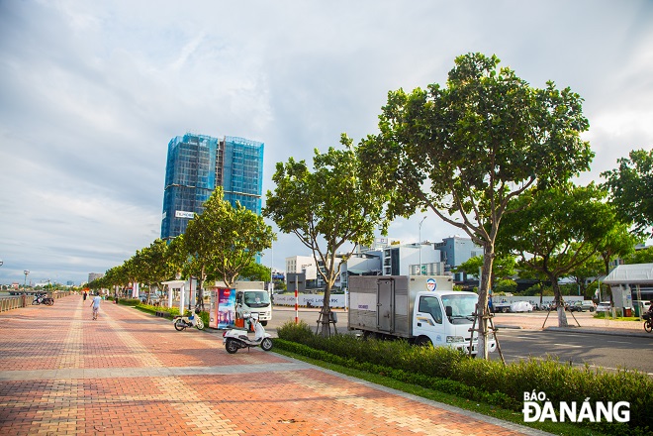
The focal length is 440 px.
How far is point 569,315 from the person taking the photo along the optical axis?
4394 cm

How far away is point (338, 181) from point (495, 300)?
5178cm

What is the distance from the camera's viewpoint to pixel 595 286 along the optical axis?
243 feet

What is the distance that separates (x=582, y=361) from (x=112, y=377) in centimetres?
1348

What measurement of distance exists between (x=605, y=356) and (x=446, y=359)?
9103 mm

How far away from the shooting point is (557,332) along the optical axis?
25562mm

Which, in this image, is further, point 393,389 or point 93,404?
point 393,389

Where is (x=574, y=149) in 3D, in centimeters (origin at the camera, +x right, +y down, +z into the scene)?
(575, -160, 1030)

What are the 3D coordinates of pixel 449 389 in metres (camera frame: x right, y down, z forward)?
(2.43, 3.39, 8.77)

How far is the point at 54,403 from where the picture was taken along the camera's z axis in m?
7.66

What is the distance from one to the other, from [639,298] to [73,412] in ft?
131

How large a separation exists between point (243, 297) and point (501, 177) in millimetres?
18363

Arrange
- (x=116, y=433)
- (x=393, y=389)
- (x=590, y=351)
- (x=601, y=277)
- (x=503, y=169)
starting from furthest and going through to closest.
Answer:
(x=601, y=277) > (x=590, y=351) > (x=503, y=169) > (x=393, y=389) > (x=116, y=433)

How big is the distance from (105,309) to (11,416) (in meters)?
46.7

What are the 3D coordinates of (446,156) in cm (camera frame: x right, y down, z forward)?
(303, -156, 1120)

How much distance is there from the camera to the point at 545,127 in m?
10.3

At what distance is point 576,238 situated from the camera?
2872 cm

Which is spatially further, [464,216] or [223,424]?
[464,216]

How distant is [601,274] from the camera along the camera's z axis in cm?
6456

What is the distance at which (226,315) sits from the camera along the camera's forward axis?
24.4 m

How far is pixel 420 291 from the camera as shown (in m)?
14.2

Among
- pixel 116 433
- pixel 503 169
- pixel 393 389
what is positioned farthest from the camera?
pixel 503 169

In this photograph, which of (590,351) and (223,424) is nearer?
(223,424)
